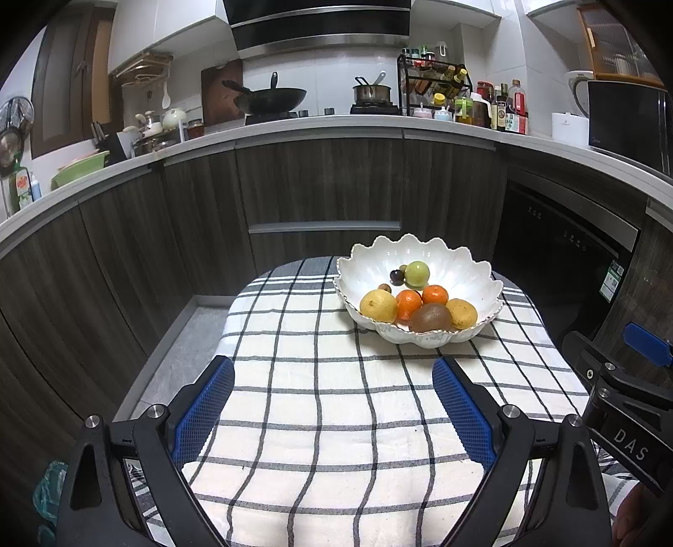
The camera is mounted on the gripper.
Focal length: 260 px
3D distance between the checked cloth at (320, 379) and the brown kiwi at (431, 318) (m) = 0.17
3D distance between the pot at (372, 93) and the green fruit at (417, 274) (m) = 0.87
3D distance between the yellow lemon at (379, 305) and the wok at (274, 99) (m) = 0.97
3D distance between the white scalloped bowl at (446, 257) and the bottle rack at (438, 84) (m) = 1.04
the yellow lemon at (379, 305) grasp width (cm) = 5
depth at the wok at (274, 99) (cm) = 84
